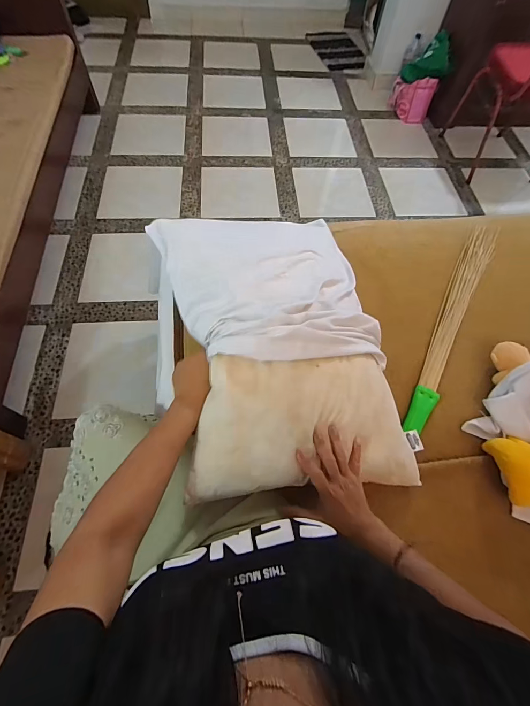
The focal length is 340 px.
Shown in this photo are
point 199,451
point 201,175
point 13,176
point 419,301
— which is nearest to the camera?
point 199,451

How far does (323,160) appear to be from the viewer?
2050mm

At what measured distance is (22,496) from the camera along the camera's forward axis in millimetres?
1121

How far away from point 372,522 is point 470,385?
0.406 m

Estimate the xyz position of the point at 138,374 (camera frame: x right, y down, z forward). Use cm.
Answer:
(-49.5, 8.5, 133.5)

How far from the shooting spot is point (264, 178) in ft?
6.524

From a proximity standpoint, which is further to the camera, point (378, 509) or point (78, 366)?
point (78, 366)

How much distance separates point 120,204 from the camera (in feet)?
5.889

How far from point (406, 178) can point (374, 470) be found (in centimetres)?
202.7

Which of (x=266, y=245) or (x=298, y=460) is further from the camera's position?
(x=266, y=245)

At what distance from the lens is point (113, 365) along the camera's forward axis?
1346 millimetres

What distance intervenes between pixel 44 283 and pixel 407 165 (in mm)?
2123

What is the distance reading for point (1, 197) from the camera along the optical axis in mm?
1261

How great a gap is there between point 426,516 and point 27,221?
1.571m

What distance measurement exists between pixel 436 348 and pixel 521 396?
18.5cm

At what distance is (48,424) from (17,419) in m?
0.110

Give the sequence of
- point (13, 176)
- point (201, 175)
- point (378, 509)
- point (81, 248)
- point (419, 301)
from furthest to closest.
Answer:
point (201, 175) → point (81, 248) → point (13, 176) → point (419, 301) → point (378, 509)

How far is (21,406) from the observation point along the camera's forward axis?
1257mm

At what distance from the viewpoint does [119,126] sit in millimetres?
2094

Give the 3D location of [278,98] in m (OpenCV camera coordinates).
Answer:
(0.095, -1.781, 2.387)

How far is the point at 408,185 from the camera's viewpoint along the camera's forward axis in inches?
80.66

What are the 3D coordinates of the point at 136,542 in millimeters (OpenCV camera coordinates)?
(-152, 225, 405)

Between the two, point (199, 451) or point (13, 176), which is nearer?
point (199, 451)
